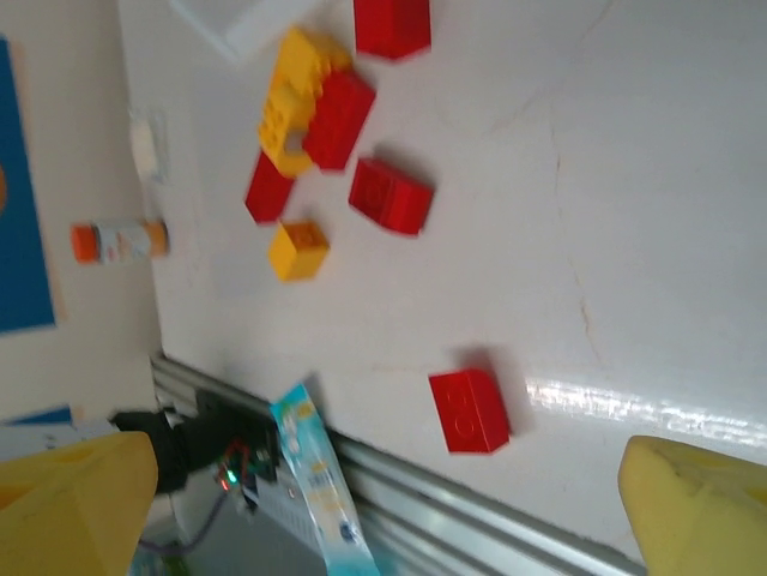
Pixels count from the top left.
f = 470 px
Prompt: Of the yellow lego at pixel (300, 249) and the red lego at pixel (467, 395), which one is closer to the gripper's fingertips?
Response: red lego

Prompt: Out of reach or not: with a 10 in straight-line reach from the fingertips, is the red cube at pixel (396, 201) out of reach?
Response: No

